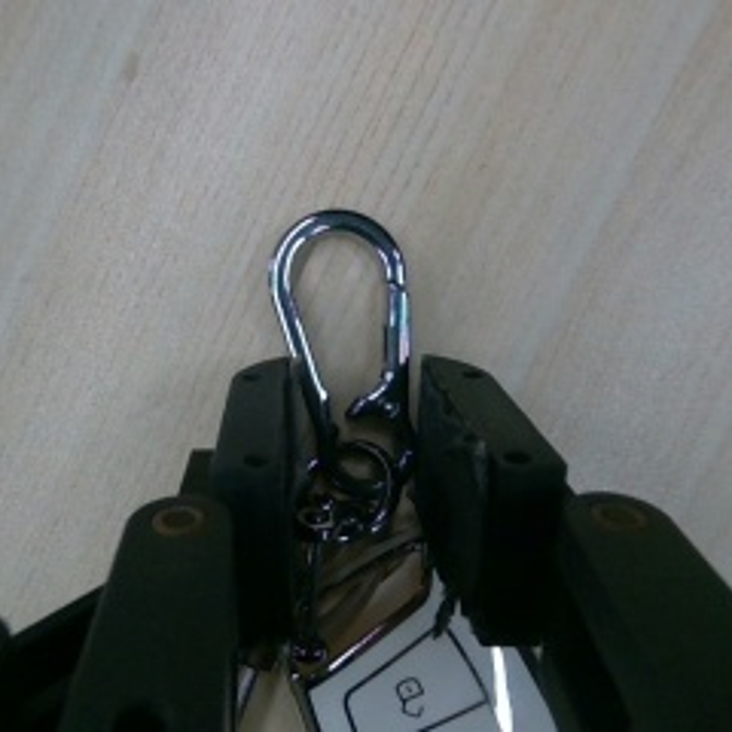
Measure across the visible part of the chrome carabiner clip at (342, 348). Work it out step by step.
Actual size ~ 4.5 cm
Edges: (331, 210), (355, 493)
Size in the image = sqrt((355 - 331)**2 + (493 - 210)**2) = 284 px
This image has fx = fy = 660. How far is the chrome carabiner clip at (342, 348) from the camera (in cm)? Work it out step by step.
Depth = focal length * actual size / size in the image = 660 * 4.5 / 284 = 10.5 cm
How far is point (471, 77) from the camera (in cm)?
10.7
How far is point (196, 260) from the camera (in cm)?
11.1
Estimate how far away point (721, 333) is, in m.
0.11
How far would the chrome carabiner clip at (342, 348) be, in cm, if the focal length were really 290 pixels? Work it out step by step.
Depth = focal length * actual size / size in the image = 290 * 4.5 / 284 = 4.6 cm
